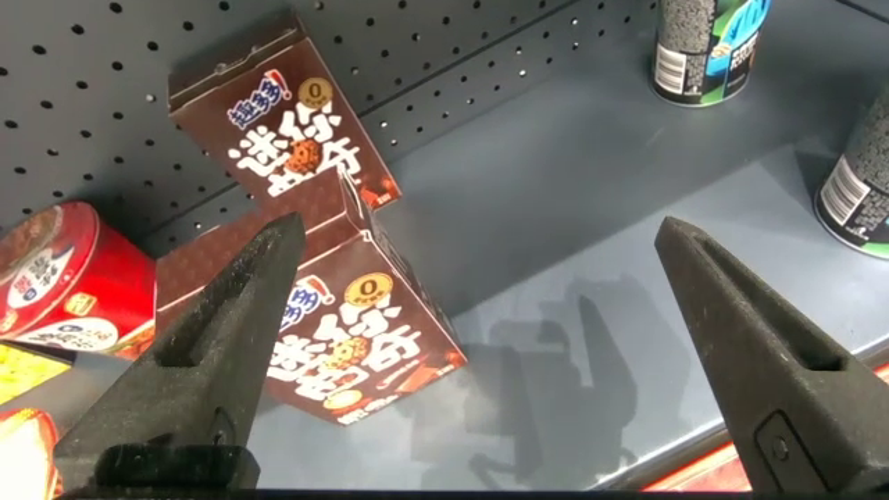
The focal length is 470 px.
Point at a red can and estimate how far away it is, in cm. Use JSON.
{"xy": [75, 271], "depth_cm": 27.7}
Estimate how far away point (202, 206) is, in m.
0.364
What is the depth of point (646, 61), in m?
0.379
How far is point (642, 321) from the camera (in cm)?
27.2
